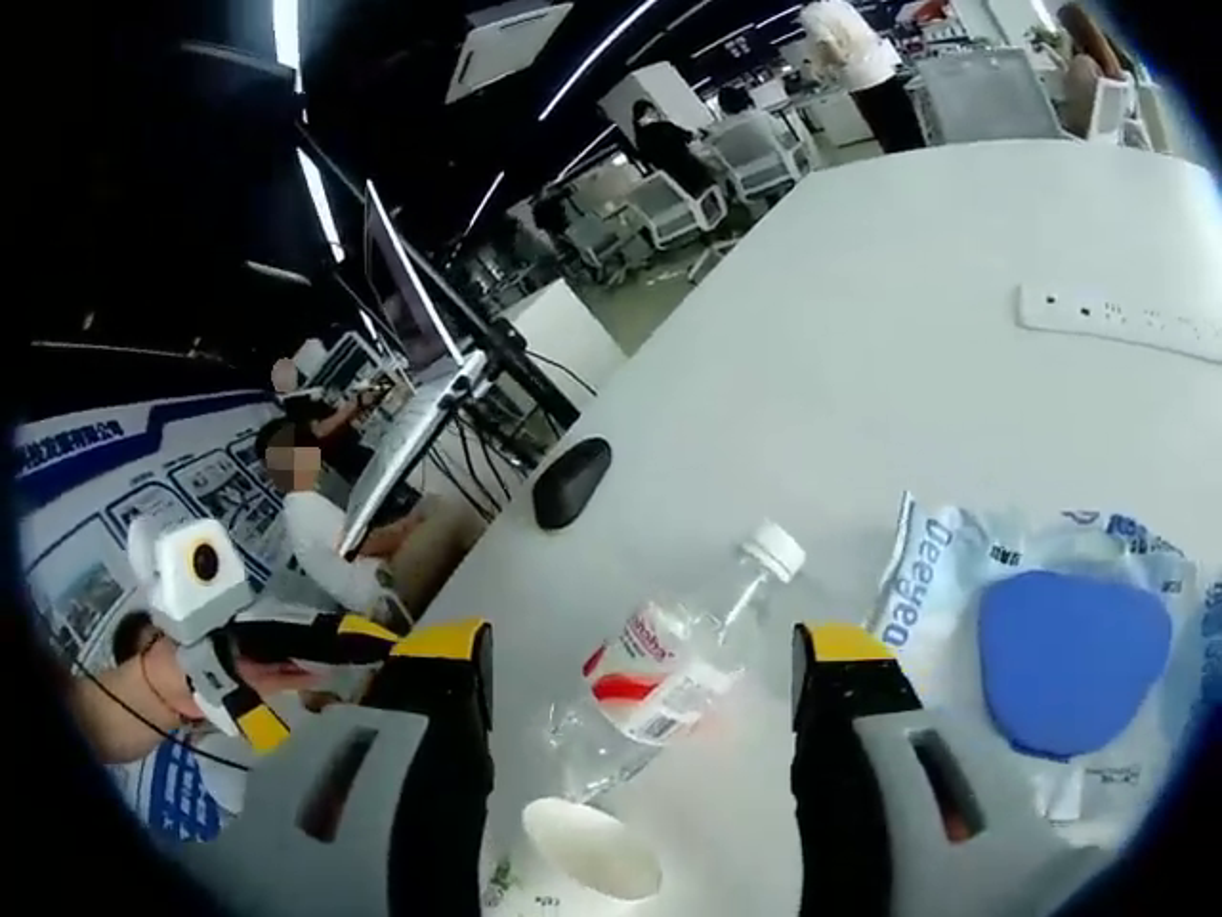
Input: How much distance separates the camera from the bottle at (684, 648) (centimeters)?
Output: About 14.9 cm.
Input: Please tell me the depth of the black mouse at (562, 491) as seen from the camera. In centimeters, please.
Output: Around 35.3 cm.
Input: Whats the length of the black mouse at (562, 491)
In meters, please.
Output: Looks like 0.094 m.
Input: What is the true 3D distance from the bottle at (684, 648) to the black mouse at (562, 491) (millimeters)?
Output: Straight line: 225 mm.
